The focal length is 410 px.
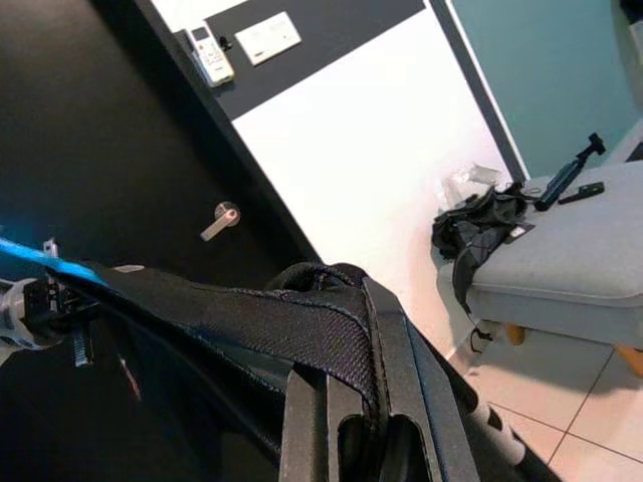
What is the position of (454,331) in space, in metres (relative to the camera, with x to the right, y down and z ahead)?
(0.408, 0.296, 1.234)

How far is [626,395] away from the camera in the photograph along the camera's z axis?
3.032 ft

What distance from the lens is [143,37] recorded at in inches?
36.32

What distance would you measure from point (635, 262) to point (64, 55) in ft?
4.21

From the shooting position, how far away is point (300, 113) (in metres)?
1.04

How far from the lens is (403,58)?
1193mm

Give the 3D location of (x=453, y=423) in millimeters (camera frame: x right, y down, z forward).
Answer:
(22, 31, 66)

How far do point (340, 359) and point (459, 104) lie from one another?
1359 mm

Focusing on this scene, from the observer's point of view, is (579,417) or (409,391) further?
(579,417)

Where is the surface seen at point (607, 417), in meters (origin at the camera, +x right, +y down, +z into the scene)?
(0.644, 0.411, 0.910)

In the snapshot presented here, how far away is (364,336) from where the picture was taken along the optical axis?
81 millimetres

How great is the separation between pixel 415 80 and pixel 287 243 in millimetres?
625

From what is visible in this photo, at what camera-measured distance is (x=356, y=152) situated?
111.2 cm

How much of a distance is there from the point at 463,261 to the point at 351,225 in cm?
31.5

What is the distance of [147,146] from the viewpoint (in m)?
1.00

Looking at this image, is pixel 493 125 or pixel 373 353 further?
pixel 493 125

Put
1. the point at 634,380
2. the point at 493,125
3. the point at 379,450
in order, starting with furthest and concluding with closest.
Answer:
the point at 493,125, the point at 634,380, the point at 379,450

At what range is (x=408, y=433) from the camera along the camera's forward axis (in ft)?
0.21

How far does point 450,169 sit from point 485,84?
337 mm

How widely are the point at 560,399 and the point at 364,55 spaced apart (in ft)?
3.37

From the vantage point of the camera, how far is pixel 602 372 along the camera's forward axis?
99.5 cm

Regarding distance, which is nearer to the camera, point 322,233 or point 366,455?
point 366,455

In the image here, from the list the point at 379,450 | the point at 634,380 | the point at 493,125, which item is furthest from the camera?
the point at 493,125
